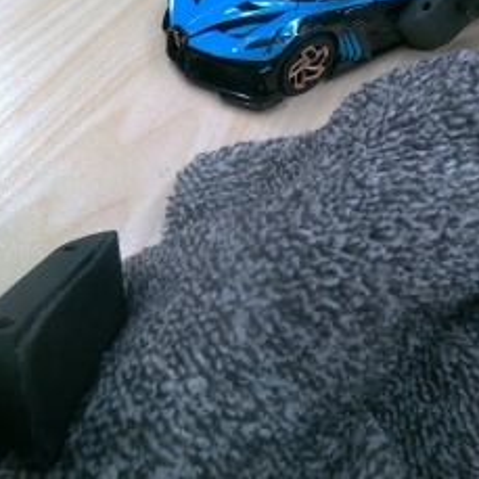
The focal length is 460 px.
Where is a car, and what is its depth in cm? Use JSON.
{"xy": [264, 34], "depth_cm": 14.5}
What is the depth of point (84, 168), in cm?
13.9
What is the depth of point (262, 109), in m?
0.154
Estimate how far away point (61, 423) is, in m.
0.068
